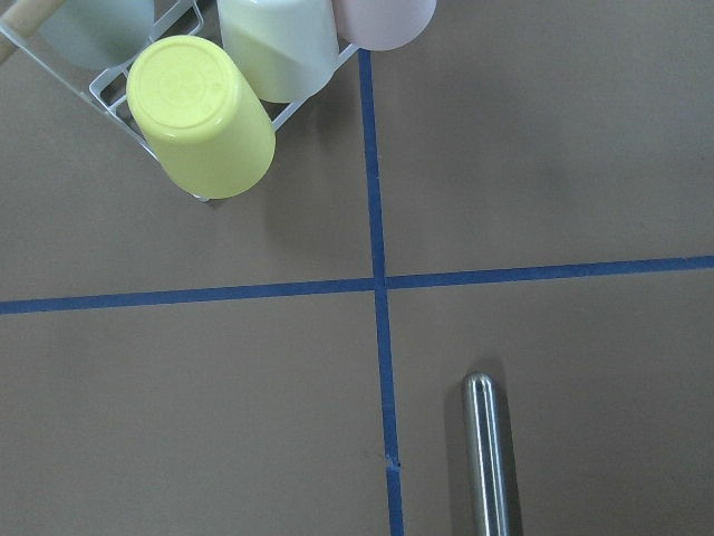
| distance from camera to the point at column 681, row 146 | 15.9 inches |
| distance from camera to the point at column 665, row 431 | 15.1 inches |
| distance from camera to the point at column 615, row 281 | 15.6 inches |
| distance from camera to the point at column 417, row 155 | 16.1 inches |
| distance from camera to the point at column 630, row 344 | 15.4 inches |
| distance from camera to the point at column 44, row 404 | 15.8 inches |
